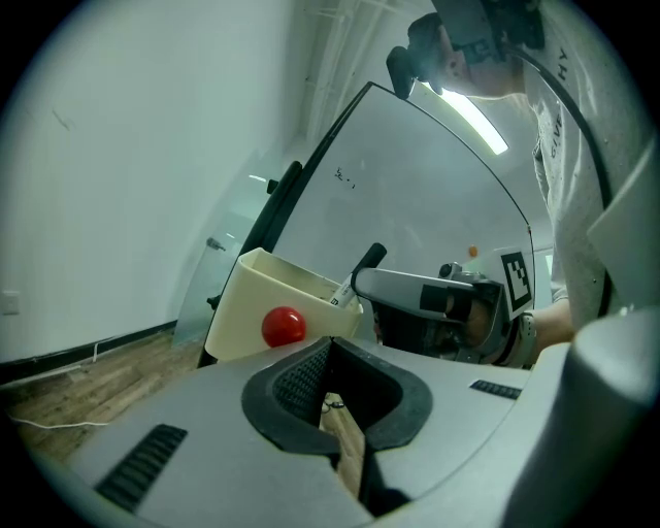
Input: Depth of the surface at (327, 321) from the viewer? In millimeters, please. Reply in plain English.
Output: The photo places the surface at (327, 321) at a depth of 124mm.
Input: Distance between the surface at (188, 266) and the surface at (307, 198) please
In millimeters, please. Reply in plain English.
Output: Measured in 3D, the distance from the surface at (188, 266) to the surface at (307, 198) is 1321mm.
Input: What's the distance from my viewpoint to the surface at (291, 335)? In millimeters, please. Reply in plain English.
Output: The estimated depth of the surface at (291, 335) from the camera is 99mm.
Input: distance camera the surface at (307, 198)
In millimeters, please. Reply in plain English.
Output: Judging by eye, the surface at (307, 198) is 251mm from the camera.
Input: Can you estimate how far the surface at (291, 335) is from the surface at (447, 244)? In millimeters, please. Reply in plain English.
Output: The vector from the surface at (447, 244) to the surface at (291, 335) has a length of 383mm.
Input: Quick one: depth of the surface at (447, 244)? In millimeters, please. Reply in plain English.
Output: The distance from the camera to the surface at (447, 244) is 315mm.
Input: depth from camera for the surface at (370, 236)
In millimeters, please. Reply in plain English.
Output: The range from the camera to the surface at (370, 236) is 268mm.
